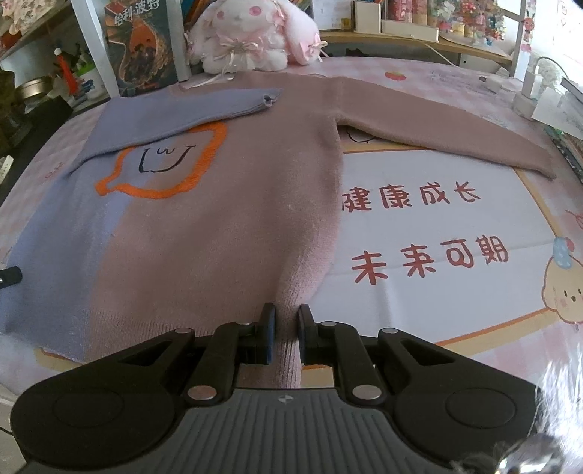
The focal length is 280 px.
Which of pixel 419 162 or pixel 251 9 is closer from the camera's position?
pixel 419 162

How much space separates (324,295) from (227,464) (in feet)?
0.477

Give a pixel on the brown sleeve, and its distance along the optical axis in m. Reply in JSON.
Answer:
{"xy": [443, 125], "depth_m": 0.279}

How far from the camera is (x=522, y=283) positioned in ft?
0.529

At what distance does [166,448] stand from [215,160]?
257mm

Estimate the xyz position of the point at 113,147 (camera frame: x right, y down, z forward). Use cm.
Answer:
(-23.4, -12.1, 30.3)

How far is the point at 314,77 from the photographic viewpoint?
362 millimetres

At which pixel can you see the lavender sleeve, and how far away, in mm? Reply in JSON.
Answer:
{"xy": [188, 108], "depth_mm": 326}

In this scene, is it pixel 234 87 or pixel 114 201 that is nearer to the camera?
pixel 114 201

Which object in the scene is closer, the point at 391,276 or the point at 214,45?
the point at 391,276

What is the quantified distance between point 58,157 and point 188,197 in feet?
1.270

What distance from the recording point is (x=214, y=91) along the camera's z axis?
37.6 centimetres

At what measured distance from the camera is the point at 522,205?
0.672ft

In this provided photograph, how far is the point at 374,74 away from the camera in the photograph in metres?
0.387

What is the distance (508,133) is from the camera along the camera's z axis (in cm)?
27.2

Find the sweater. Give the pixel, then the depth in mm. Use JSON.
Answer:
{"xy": [226, 227], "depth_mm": 206}

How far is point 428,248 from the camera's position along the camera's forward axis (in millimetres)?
189

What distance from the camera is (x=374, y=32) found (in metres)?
0.439

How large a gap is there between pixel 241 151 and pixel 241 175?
39 mm

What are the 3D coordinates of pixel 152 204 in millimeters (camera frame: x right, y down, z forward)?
(-125, -30, 231)
